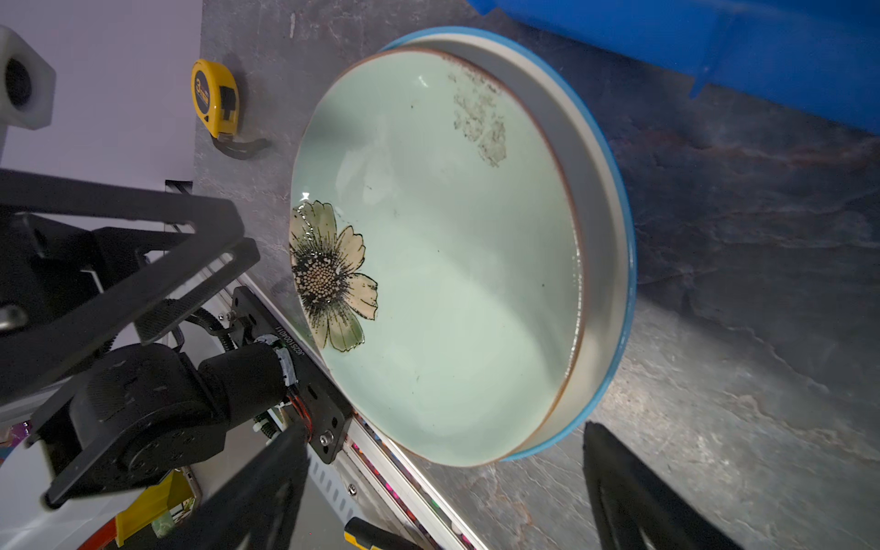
Query: From the camera's view, which side of the yellow tape measure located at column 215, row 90, right or left, is nearer to the gripper?
[a] left
[b] right
Result: b
Query: Scanning the image from right to left, would you reach the yellow tape measure after or before the gripper?
[a] before
[b] after
Result: b
